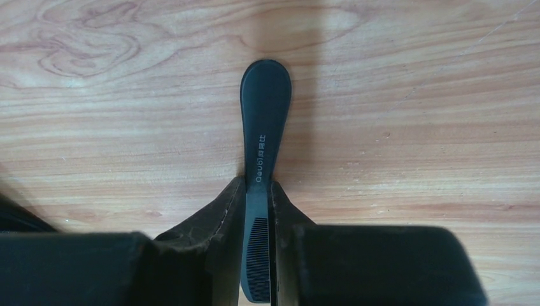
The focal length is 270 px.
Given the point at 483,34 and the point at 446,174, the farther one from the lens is the point at 446,174.
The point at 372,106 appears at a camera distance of 118 millimetres.
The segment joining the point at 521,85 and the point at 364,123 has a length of 62 millimetres.
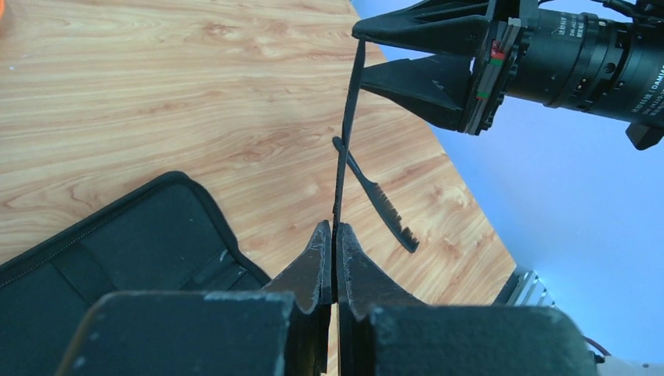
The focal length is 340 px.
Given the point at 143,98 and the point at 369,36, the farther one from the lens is the point at 143,98.
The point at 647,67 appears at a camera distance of 193 millimetres.
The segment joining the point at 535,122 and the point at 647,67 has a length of 431 millimetres.
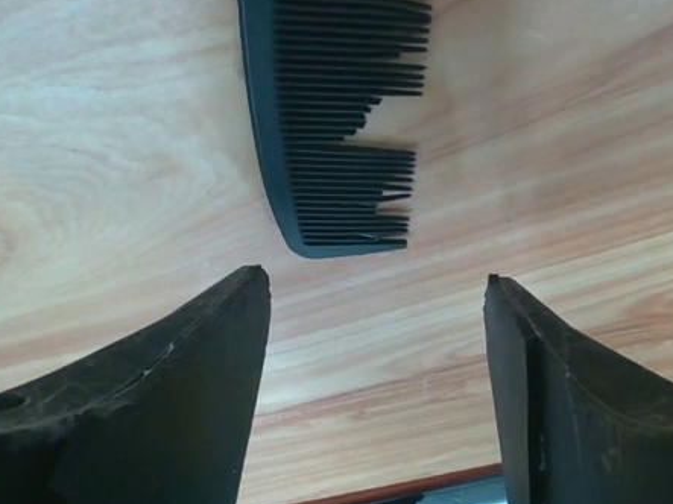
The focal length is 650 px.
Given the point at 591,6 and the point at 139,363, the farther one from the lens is the point at 591,6.
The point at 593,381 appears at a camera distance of 80 millimetres.
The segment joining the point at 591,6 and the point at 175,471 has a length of 108 millimetres.
